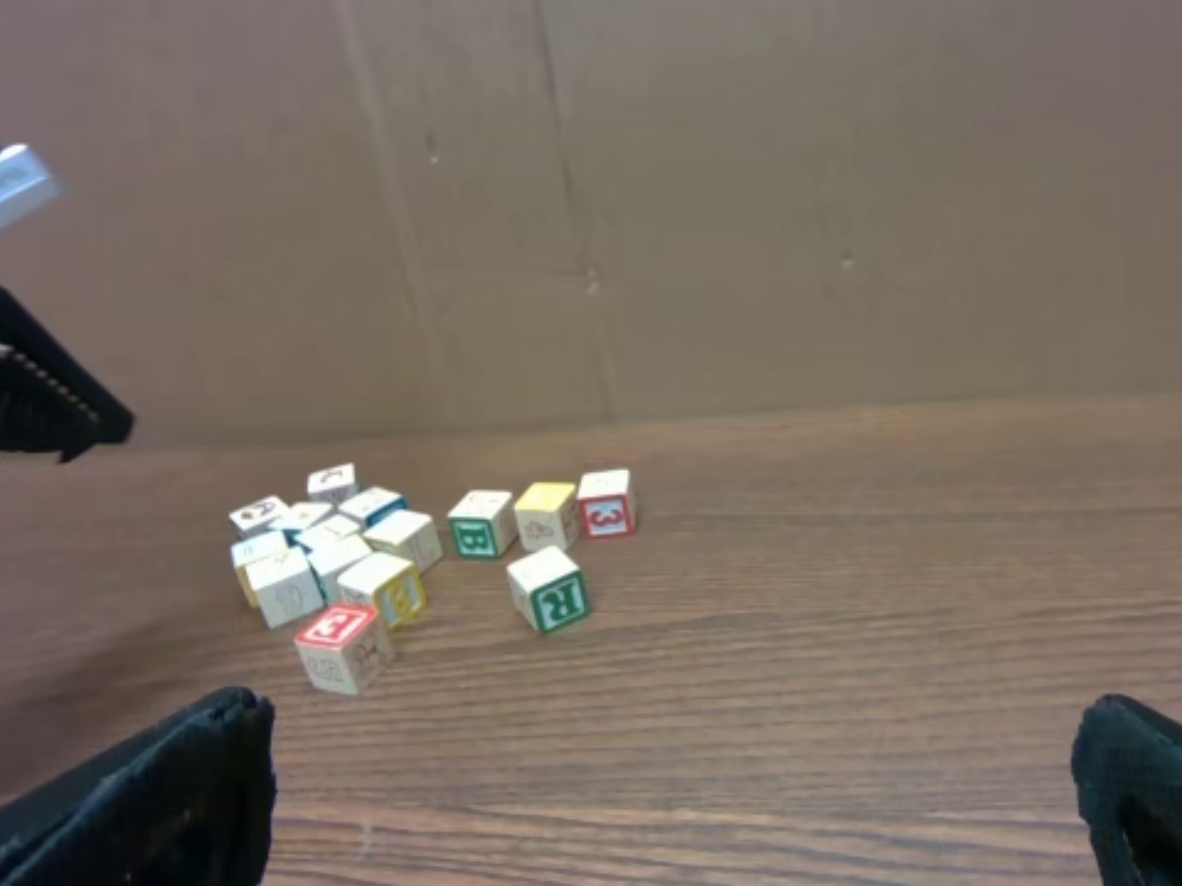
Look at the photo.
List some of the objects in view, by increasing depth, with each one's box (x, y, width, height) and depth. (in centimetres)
1. white letter block: [296, 605, 98, 89], 37.9 cm
2. white letter block: [507, 546, 84, 87], 40.5 cm
3. white letter block: [337, 551, 89, 77], 42.8 cm
4. white letter block: [246, 546, 79, 82], 44.3 cm
5. white letter block: [308, 534, 64, 69], 44.9 cm
6. white letter block: [362, 509, 81, 64], 46.8 cm
7. white letter block: [515, 482, 66, 69], 47.4 cm
8. white letter block: [231, 532, 57, 76], 47.4 cm
9. white letter block: [448, 490, 69, 69], 47.8 cm
10. white letter block: [579, 470, 59, 69], 48.3 cm
11. white letter block: [293, 514, 67, 40], 48.4 cm
12. white letter block: [340, 487, 66, 42], 50.2 cm
13. white letter block: [271, 502, 64, 42], 50.6 cm
14. white letter block: [229, 495, 57, 44], 50.9 cm
15. white letter block: [305, 463, 55, 42], 53.9 cm

